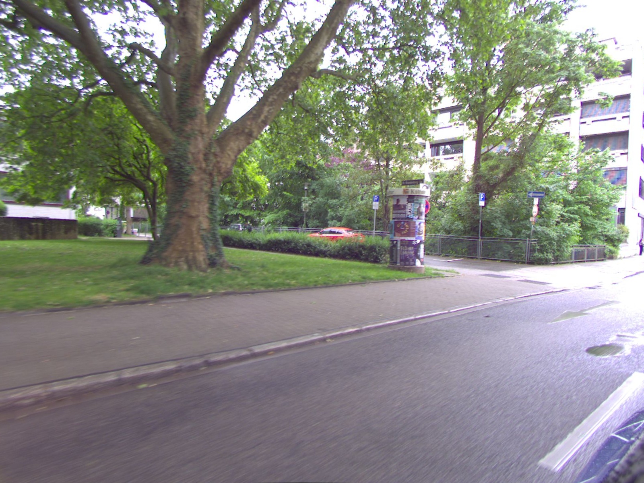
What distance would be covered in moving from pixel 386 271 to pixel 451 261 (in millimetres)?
8154

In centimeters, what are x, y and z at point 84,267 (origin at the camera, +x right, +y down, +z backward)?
(-591, 62, -968)

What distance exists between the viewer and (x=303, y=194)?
35196mm

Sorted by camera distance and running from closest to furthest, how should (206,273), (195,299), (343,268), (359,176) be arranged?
(195,299)
(206,273)
(343,268)
(359,176)

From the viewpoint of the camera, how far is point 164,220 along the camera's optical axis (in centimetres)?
953

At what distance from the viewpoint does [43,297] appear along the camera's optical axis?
639 cm

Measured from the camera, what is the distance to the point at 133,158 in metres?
23.2

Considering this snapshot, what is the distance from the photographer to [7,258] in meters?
11.6

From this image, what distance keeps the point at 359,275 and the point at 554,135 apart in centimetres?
1570

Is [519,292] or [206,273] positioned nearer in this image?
[206,273]

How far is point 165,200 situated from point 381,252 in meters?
10.6

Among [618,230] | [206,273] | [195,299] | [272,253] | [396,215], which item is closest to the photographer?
[195,299]

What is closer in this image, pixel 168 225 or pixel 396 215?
pixel 168 225

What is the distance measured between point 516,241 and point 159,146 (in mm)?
21858

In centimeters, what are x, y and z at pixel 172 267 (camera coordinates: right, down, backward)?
(-346, 58, -907)

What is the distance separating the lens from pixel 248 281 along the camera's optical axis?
888cm

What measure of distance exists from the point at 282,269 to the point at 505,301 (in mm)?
5534

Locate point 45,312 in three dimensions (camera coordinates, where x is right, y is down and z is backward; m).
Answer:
(-4.23, 1.04, -5.91)

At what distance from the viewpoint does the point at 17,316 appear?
561 cm

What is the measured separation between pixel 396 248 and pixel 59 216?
2575 cm

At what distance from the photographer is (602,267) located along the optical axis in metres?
19.9

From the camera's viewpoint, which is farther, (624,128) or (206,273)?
(624,128)

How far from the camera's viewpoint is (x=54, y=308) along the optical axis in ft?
19.8
